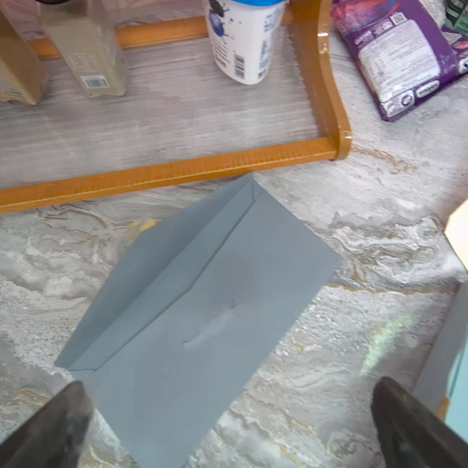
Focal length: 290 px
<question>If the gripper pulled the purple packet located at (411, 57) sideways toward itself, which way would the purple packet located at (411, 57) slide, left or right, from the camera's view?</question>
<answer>Left.</answer>
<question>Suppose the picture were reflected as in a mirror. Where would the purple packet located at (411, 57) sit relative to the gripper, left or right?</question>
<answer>Left.</answer>
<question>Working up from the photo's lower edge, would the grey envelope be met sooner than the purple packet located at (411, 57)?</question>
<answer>Yes.</answer>
